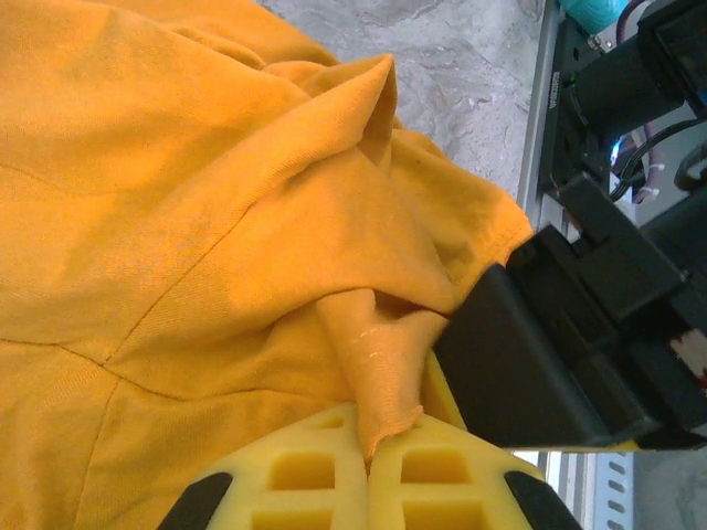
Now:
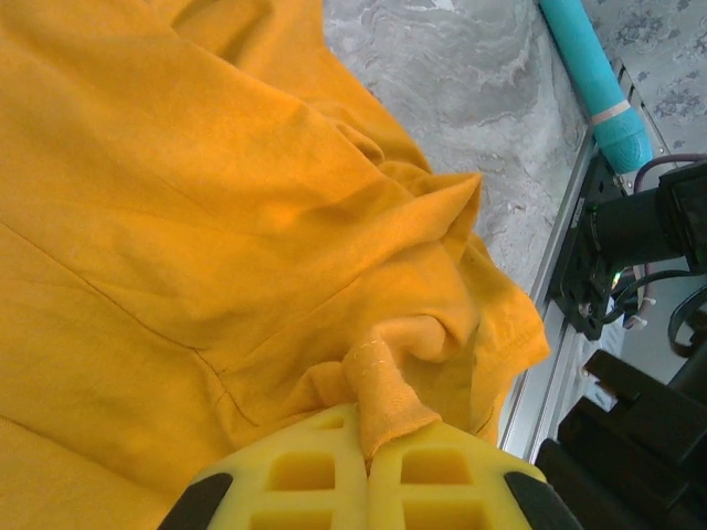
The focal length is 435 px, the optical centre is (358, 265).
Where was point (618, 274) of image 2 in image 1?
[615, 147]
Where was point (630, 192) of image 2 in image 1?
[609, 50]
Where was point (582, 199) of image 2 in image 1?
[557, 73]
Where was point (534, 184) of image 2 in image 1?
[496, 70]
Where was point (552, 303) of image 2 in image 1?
[546, 197]
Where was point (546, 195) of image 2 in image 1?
[513, 80]
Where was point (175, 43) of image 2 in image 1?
out of view
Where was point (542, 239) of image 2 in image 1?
[519, 128]
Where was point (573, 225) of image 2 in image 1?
[552, 105]
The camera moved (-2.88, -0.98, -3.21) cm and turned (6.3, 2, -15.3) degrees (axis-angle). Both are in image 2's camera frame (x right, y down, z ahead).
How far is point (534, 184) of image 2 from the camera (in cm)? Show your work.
Match in image 1: (496, 70)
Lens distortion: small
Corrected for the turn = (496, 70) rotated by (-6.3, -2, 15.3) degrees = (513, 165)
Parallax in x = 513 - 534 = -21 px
Pixels from centre = 513 - 358 = 155 px
Depth = (focal length * move right - pixels from centre * move ahead) / parallax = (435 * (-2.88) - 155 * (-3.21)) / (-21) = (-1252.8 - (-497.55)) / (-21) = -755.25 / (-21) = 36.0 cm
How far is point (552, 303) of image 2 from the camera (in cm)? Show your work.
Match in image 1: (546, 197)
Lens distortion: small
Corrected for the turn = (546, 197) rotated by (-6.3, -2, 15.3) degrees = (532, 294)
Parallax in x = 532 - 552 = -20 px
Pixels from centre = 532 - 358 = 174 px
Depth = (focal length * move right - pixels from centre * move ahead) / parallax = (435 * (-2.88) - 174 * (-3.21)) / (-20) = (-1252.8 - (-558.54)) / (-20) = -694.26 / (-20) = 34.7 cm
